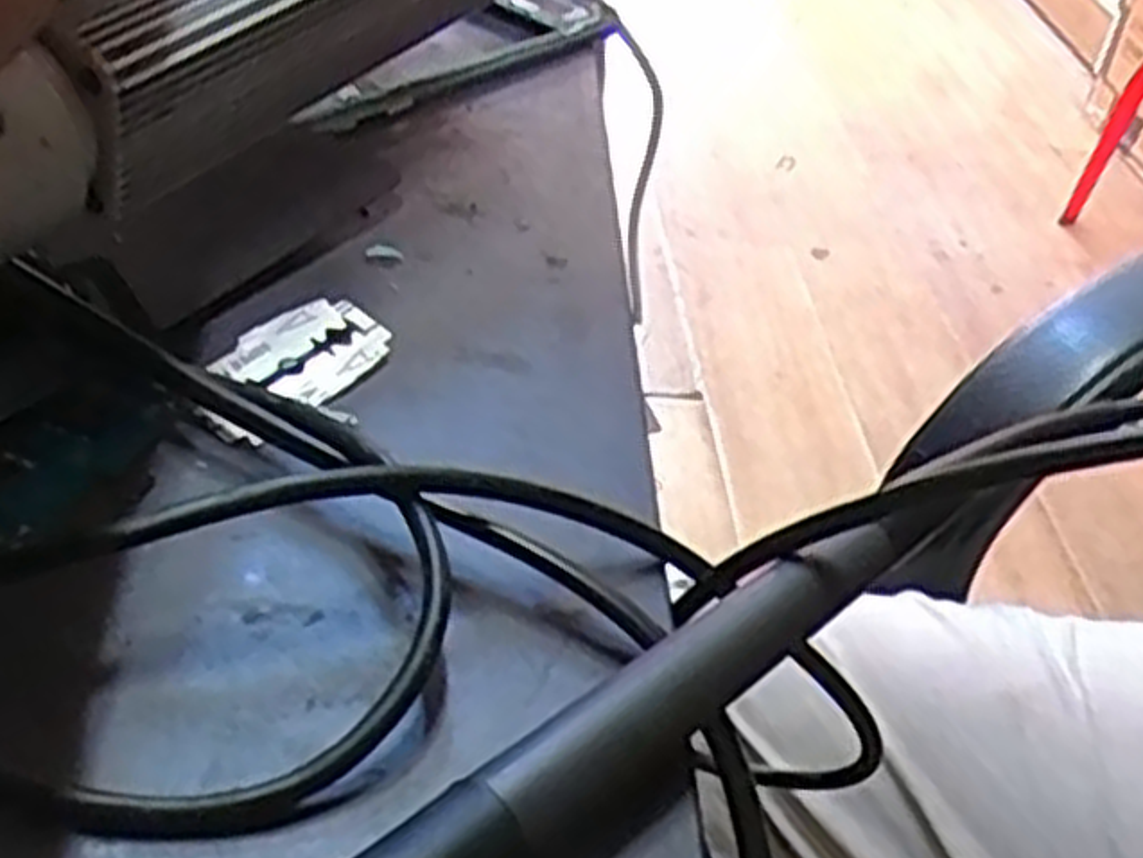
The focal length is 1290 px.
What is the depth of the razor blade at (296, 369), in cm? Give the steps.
Opposite edges: (194, 412), (375, 370)
Physical size ≈ 3.3 cm
Apparent size = sqrt((375 - 194)^2 + (412 - 370)^2) = 186 px
Depth = focal length * physical size / apparent size = 1290 * 3.3 / 186 = 22.9 cm
